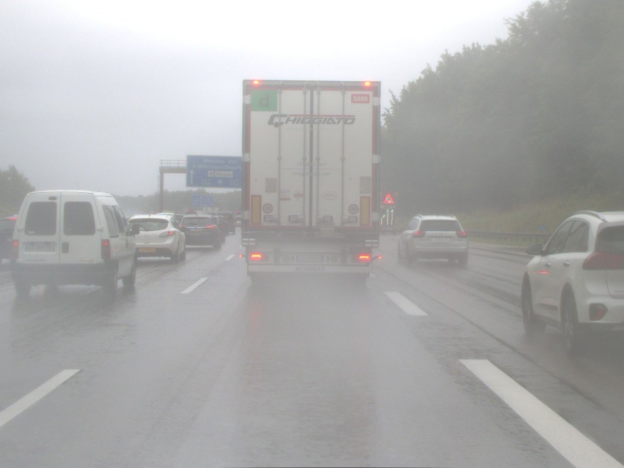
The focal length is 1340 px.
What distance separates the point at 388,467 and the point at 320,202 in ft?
16.5

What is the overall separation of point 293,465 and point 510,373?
12611 mm

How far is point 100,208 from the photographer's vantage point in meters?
23.1

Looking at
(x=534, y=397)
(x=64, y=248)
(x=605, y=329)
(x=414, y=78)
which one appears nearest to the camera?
(x=534, y=397)

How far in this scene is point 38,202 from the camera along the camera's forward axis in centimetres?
2313

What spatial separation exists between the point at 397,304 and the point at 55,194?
6.57m

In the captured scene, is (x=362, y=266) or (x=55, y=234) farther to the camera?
(x=362, y=266)

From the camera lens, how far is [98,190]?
23046 mm

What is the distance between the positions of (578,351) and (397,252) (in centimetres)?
1246

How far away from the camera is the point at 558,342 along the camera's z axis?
41.5 ft

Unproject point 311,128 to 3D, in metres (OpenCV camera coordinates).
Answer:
(-0.01, -1.95, 24.81)

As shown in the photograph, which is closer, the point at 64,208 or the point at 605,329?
the point at 605,329

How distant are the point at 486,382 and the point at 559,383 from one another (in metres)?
0.83

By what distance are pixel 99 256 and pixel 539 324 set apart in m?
12.0

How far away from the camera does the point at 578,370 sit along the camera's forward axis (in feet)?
41.2

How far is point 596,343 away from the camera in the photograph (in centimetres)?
1261

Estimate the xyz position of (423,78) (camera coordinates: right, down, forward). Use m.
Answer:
(2.06, -2.85, 24.65)

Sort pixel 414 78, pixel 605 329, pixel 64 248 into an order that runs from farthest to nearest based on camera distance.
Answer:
pixel 414 78 > pixel 64 248 > pixel 605 329

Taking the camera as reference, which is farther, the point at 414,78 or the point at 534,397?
the point at 414,78

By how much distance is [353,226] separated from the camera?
24799 millimetres

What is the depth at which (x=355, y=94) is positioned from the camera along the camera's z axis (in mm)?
24822

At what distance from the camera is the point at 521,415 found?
10374 mm

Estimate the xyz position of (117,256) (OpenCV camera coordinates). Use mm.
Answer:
(-3335, 385, 22936)
